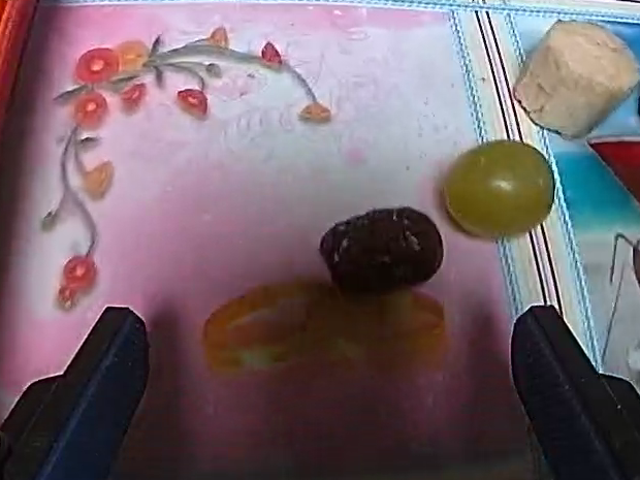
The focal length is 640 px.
Width-wise, the green grape at 501,187 comes in at 27 mm.
